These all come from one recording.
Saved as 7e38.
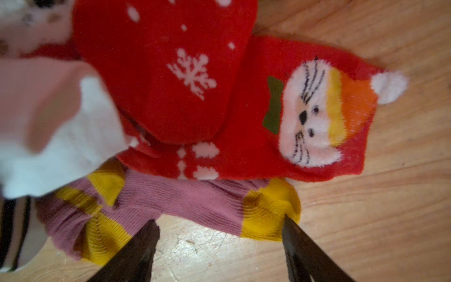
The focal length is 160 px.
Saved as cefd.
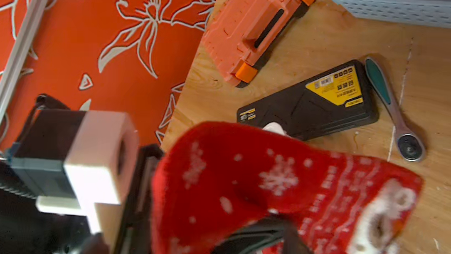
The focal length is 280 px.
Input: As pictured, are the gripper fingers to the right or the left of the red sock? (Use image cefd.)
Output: Left
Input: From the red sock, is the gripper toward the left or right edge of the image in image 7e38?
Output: Left
